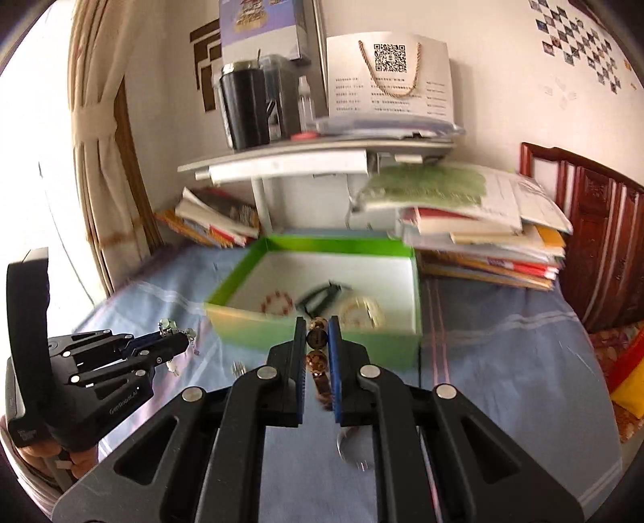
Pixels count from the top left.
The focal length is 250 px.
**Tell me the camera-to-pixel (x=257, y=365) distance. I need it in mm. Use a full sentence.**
In camera coordinates, pixel (x=257, y=365) has a depth of 304 mm.

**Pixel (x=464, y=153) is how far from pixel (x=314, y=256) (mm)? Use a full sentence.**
The direct distance between pixel (x=314, y=256) and pixel (x=464, y=153) works out to 435 mm.

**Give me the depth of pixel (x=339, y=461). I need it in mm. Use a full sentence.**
Looking through the camera, pixel (x=339, y=461) is about 186 mm away.

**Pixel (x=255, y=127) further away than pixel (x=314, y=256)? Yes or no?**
No.

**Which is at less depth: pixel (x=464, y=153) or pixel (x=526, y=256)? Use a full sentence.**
The nearer to the camera, of pixel (x=464, y=153) and pixel (x=526, y=256), is pixel (x=526, y=256).

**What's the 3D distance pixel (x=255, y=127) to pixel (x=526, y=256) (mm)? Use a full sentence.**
distance from pixel (x=255, y=127) to pixel (x=526, y=256) is roughly 496 mm

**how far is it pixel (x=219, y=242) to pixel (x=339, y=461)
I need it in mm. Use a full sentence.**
The real-world distance between pixel (x=219, y=242) and pixel (x=339, y=461) is approximately 549 mm.

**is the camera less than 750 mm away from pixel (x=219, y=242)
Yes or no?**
Yes.

